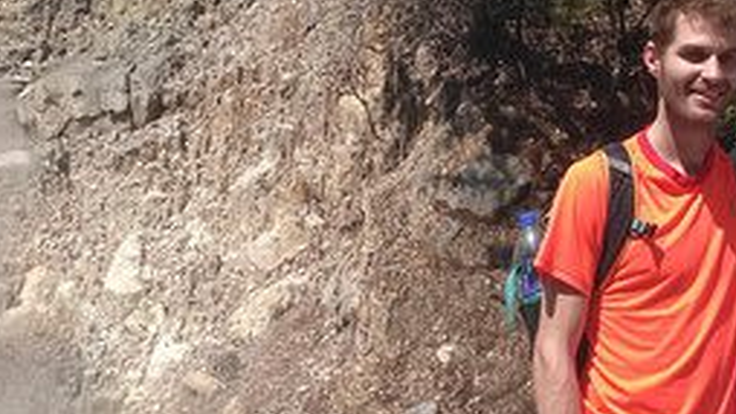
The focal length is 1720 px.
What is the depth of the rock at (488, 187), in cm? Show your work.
Endpoints: (435, 187), (529, 187)
True span ~ 35.4 cm
Span in the image = 529 - 435 = 94 px
Distance = focal length * true span / span in the image = 1720 * 35.4 / 94 = 647.7 cm
